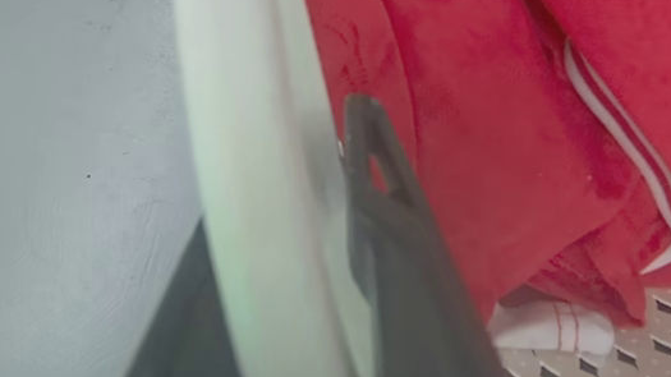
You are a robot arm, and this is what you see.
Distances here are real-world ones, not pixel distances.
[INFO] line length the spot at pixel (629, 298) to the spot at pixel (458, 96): 0.099 m
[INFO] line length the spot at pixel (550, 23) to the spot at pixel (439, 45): 0.038 m
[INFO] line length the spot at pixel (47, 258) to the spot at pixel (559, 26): 0.281 m
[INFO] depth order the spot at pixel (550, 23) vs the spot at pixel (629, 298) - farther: the spot at pixel (629, 298)
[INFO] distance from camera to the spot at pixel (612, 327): 0.244 m
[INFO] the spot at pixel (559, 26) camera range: 0.203 m
